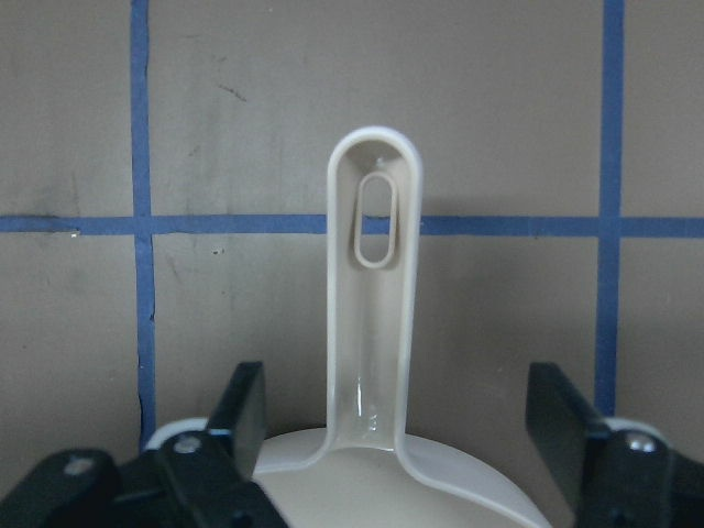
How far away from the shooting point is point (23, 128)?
28.2 centimetres

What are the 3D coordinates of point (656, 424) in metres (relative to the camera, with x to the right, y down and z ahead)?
(0.141, 0.076, 0.238)

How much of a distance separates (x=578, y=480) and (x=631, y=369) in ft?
0.497

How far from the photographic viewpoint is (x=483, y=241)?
0.250 metres

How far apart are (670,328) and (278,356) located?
190 mm

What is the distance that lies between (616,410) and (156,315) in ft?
0.774

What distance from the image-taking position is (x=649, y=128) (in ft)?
0.791

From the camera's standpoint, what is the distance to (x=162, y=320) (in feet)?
0.890

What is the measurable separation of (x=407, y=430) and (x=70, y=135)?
240mm

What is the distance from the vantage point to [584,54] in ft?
0.806

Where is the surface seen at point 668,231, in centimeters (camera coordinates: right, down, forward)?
(14.7, -1.5, 23.9)

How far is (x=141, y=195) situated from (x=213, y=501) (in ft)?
0.735

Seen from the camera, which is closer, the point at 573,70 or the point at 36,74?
the point at 573,70

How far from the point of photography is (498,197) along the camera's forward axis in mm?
250

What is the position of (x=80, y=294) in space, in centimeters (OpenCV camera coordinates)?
(-15.1, 1.7, 27.8)

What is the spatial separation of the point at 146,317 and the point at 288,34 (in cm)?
16.7

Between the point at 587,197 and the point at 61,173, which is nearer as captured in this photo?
the point at 587,197

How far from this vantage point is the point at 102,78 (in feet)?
0.906

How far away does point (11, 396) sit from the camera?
11.12 inches

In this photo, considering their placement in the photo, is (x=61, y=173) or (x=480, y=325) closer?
(x=480, y=325)

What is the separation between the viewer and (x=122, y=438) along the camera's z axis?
27.3 centimetres
